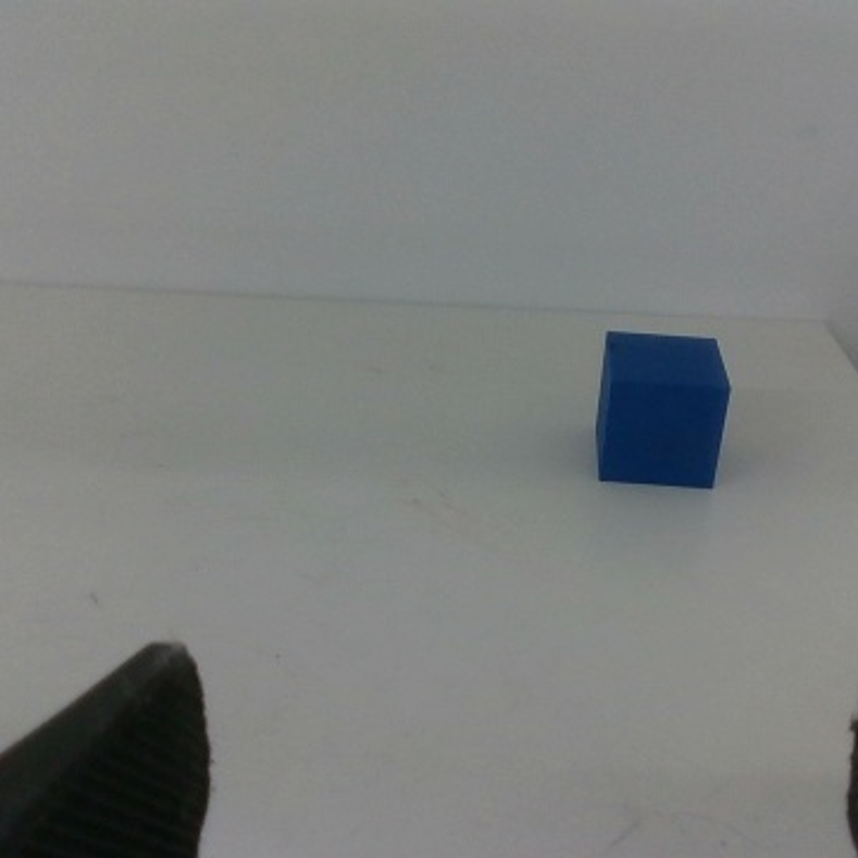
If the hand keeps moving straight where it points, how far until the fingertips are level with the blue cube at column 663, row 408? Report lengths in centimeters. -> The blue cube at column 663, row 408: 32.8 cm.
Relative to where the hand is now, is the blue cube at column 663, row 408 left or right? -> Easy: right.
